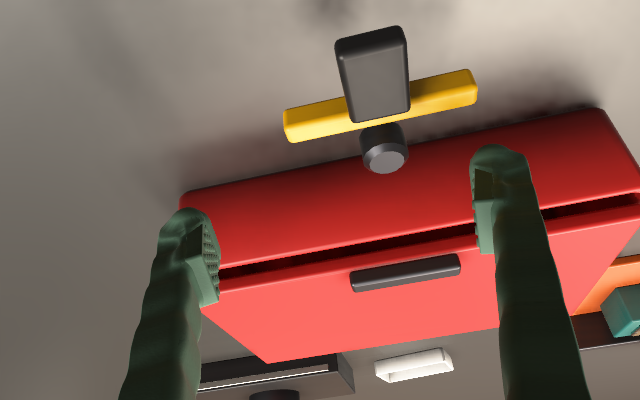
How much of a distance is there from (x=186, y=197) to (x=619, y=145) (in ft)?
0.681

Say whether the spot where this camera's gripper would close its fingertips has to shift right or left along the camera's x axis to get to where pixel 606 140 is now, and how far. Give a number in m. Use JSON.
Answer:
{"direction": "right", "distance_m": 0.122}

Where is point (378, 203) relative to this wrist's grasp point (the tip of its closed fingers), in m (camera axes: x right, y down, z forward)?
(0.020, -0.001, 0.039)

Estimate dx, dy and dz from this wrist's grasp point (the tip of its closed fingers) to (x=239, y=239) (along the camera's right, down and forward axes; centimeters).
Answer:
(-4.6, 1.7, 4.4)

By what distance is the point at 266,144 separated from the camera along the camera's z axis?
0.721 feet

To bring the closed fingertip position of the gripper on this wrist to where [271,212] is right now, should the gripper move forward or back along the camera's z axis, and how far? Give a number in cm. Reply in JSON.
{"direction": "forward", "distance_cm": 4.9}

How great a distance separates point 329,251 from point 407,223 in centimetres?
11.2

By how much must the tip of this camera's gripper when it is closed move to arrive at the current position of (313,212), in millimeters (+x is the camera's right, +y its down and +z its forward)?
(-10, 4, 44)

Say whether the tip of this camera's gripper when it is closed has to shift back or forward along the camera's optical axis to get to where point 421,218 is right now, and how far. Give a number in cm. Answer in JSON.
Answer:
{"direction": "forward", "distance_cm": 3.0}

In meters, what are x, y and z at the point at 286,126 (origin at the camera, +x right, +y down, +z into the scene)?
(-0.010, -0.023, 0.142)

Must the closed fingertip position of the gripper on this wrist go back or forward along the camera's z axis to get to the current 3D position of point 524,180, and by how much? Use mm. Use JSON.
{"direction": "back", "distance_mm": 34}

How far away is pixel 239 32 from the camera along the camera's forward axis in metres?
0.167

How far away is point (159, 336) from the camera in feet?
0.344

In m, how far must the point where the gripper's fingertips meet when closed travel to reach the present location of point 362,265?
0.047

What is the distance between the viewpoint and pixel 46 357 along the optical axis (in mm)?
448

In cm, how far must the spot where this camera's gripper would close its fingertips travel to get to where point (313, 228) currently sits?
4.2

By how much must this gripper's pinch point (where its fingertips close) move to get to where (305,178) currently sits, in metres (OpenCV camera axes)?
(-0.014, -0.013, 0.055)

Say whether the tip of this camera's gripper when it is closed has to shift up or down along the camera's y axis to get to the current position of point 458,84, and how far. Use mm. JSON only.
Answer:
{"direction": "up", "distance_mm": 37}

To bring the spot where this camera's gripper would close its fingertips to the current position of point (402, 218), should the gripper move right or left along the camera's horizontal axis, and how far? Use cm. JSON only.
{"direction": "right", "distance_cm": 3.0}

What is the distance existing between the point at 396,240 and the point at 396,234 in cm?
10.3
